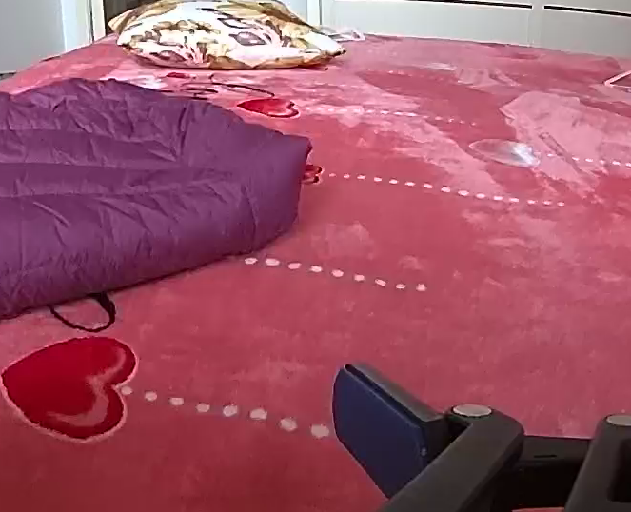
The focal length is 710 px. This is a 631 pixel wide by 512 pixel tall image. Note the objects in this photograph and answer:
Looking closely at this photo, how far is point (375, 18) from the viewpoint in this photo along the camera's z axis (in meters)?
2.32

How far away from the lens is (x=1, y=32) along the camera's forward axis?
2323 millimetres

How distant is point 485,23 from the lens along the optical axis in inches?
88.81

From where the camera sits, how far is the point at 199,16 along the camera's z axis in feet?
3.72

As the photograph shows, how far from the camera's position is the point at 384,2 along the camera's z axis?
7.494 ft

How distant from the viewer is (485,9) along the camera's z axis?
2236 mm
